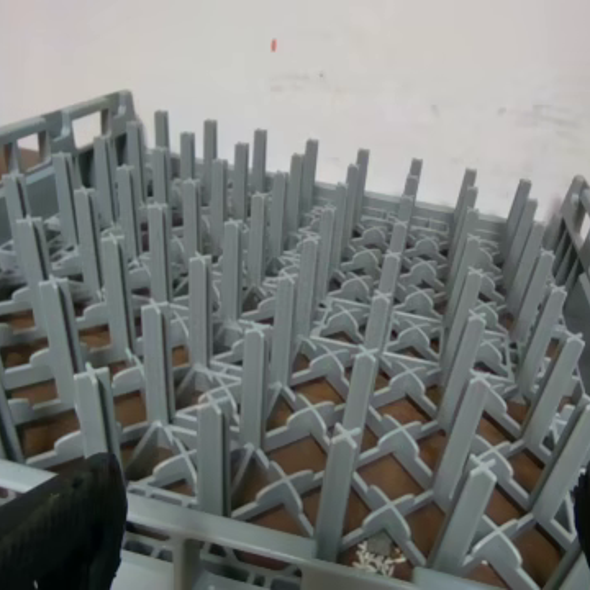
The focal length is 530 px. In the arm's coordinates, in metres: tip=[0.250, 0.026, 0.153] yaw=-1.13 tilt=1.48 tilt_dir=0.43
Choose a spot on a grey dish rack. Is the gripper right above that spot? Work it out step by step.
Grey dish rack: at (202, 285)
Where the gripper would land: below the image
Offset right in the image ≈ -0.078 m
Offset up in the image ≈ 0.209 m
Image right, in the arm's axes = (cos(yaw), sin(yaw)) = (cos(-1.13), sin(-1.13)) = (0.427, -0.904)
Image up, in the arm's axes = (-sin(yaw), cos(yaw)) = (0.904, 0.427)
Move = offset right × image right + offset up × image up = -0.078 × (0.427, -0.904) + 0.209 × (0.904, 0.427) = (0.156, 0.160) m
Target = tip + move = (0.250, 0.026) + (0.156, 0.160) = (0.406, 0.186) m
Length of the move = √(0.156² + 0.160²) = 0.223 m
Lined up (within 0.02 m)? 0.223 ≥ 0.02, so no
